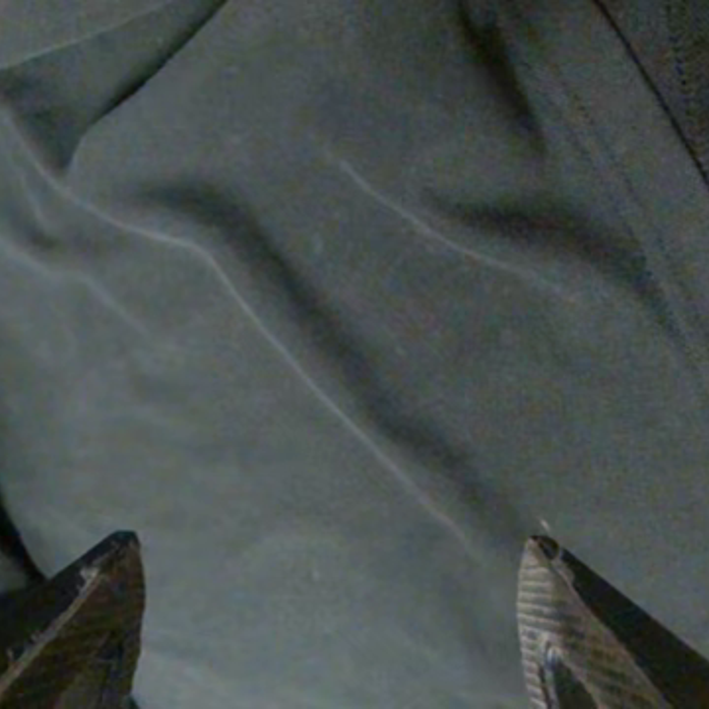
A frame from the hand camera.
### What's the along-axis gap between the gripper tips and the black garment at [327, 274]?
118 mm

